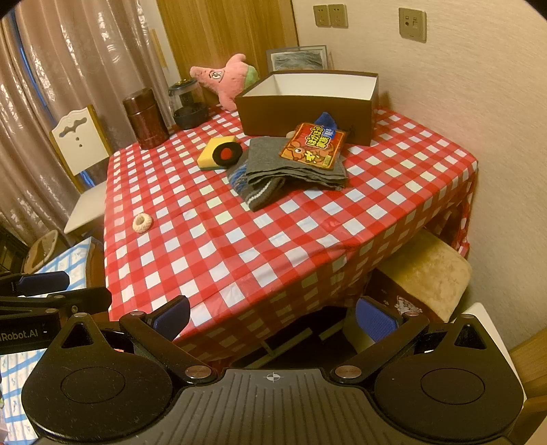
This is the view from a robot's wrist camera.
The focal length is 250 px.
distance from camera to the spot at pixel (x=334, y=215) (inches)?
16.5
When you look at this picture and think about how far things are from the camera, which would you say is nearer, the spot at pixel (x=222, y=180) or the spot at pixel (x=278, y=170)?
spot at pixel (x=278, y=170)
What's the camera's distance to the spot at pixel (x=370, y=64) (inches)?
24.3
